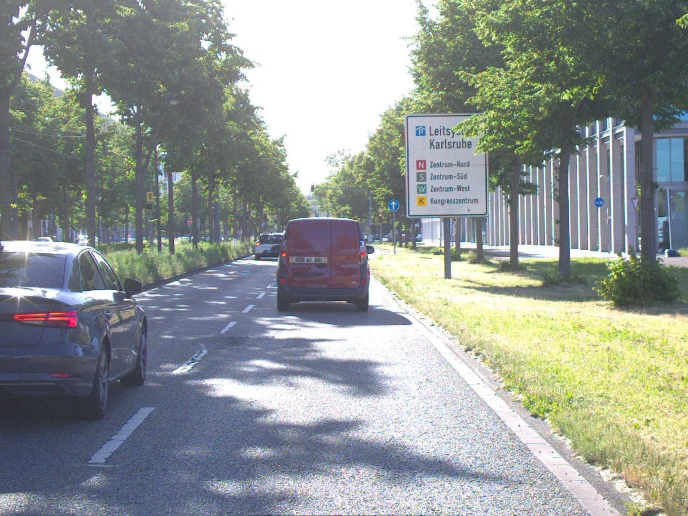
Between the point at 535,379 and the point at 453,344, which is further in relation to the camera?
the point at 453,344

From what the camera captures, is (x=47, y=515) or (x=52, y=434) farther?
(x=52, y=434)

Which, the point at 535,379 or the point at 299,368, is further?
the point at 299,368

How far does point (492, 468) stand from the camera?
30.5 feet

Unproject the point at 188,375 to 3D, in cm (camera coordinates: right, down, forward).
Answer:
(-159, 119, 1511)

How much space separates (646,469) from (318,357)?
907 centimetres

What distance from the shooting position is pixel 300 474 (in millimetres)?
9135

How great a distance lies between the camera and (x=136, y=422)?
1139 cm

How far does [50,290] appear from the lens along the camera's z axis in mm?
10682

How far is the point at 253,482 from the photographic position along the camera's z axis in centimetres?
870

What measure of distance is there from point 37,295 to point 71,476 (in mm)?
1908

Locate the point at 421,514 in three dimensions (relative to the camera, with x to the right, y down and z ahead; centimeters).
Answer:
(41, 136, 788)

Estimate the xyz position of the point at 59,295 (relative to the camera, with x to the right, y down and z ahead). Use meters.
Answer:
(-2.04, 0.27, 10.56)

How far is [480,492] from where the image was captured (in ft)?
27.9

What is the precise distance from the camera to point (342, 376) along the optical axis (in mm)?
15040

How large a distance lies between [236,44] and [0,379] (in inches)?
1475

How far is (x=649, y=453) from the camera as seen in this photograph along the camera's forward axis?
354 inches

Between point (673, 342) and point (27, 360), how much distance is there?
424 inches

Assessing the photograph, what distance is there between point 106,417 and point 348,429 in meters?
2.02

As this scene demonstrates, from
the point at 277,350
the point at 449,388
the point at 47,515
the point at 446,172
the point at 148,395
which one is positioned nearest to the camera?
the point at 47,515

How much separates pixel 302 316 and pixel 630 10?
26.7 feet

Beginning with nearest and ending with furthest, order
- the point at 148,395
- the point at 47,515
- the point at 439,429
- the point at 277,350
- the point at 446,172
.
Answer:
the point at 47,515
the point at 439,429
the point at 148,395
the point at 277,350
the point at 446,172

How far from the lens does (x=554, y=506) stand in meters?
8.14
